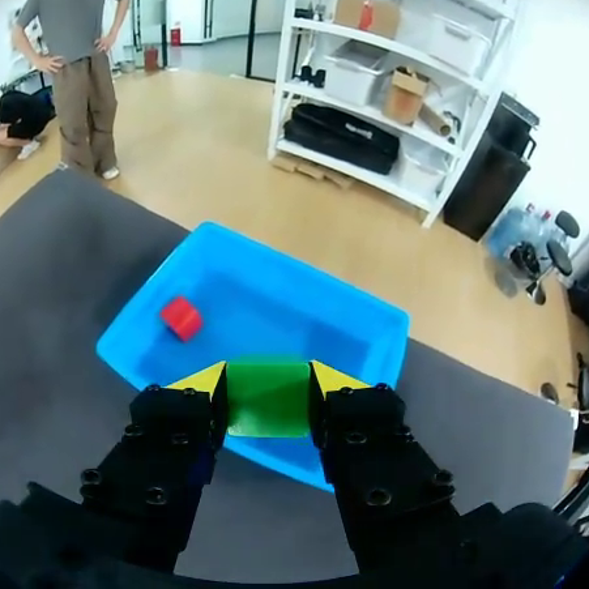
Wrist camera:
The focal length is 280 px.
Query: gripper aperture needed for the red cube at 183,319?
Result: About 4.0 centimeters across.
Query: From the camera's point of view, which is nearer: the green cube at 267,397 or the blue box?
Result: Should be the green cube.
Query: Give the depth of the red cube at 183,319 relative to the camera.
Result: Somewhere near 25.0 centimeters.
